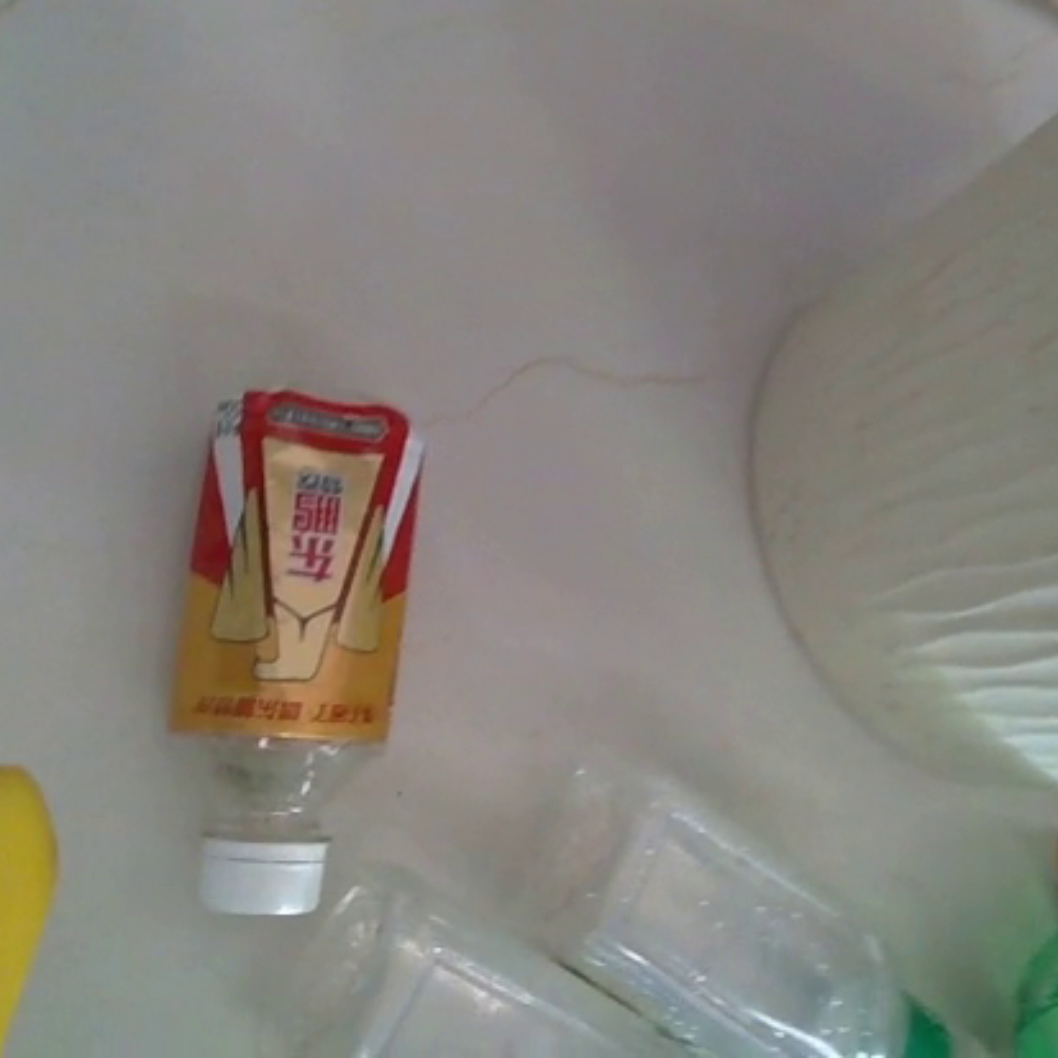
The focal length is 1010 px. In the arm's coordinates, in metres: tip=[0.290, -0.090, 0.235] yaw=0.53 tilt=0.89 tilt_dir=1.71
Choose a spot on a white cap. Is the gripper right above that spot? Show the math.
White cap: pixel (247, 877)
Going straight down, the gripper lands at: (246, 814)
Gap right in the image ~ 0.001 m
Gap up in the image ~ -0.014 m
Image right, in the arm's axes = (cos(yaw), sin(yaw)) = (cos(0.53), sin(0.53)) = (0.863, 0.506)
Image up, in the arm's axes = (-sin(yaw), cos(yaw)) = (-0.506, 0.863)
Move = gap right * image right + gap up * image up = 0.001 * (0.863, 0.506) + (-0.014) * (-0.506, 0.863) = (0.008, -0.012) m
Goal = tip + move = (0.290, -0.090) + (0.008, -0.012) = (0.298, -0.102) m
Distance to move = sqrt(0.008**2 + (-0.012)**2) = 0.014 m
Lined up (within 0.02 m)? 0.014 < 0.02, so yes
